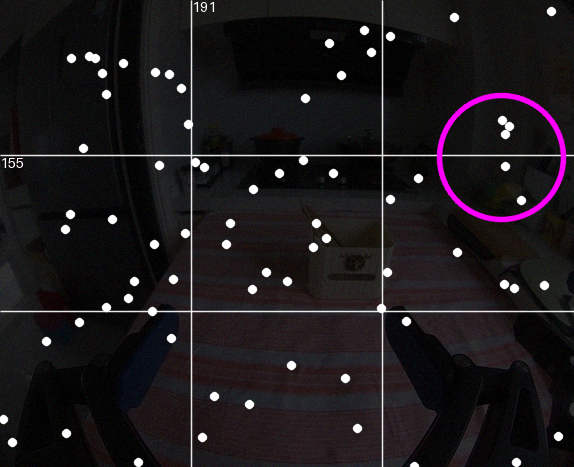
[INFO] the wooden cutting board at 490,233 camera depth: 22.8 inches.
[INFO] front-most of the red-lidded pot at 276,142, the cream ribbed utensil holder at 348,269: The cream ribbed utensil holder.
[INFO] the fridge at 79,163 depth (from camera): 29.1 inches.
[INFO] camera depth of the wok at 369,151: 37.4 inches.
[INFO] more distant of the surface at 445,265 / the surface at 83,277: The surface at 83,277.
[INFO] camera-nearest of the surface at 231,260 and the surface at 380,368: The surface at 380,368.
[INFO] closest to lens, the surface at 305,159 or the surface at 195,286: The surface at 195,286.
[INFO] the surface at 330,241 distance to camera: 20.6 inches.
